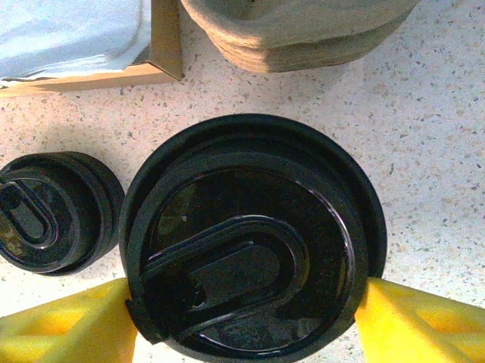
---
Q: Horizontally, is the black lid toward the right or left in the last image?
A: Left.
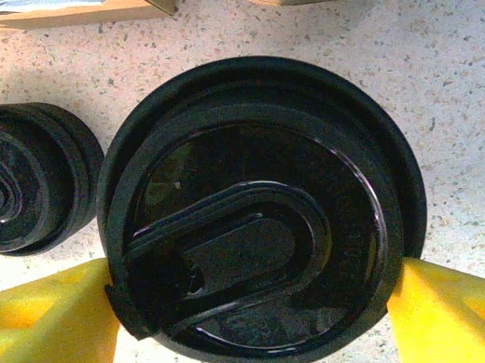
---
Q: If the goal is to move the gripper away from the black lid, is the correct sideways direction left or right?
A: Right.
